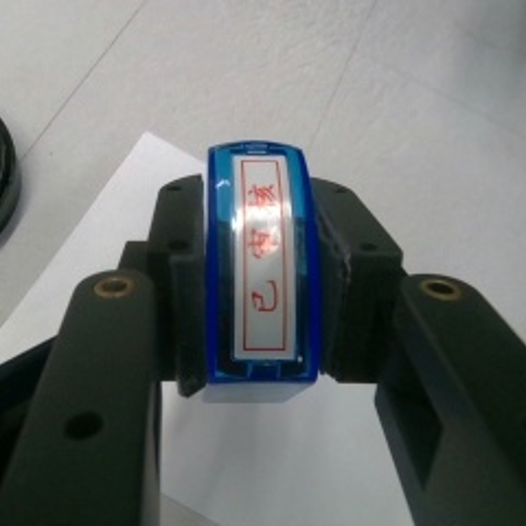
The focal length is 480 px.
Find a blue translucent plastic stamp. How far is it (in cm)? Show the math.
Pixel: (261, 253)
Edge pixels: (263, 143), (263, 380)
Span in the image = 380 - 143 = 237 px
Actual span ≈ 4.6 cm
Distance from the camera = focal length × actual span / span in the image = 480 × 4.6 / 237 = 9.3 cm
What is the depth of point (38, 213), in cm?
16.1
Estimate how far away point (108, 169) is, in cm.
17.2
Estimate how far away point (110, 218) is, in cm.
16.6
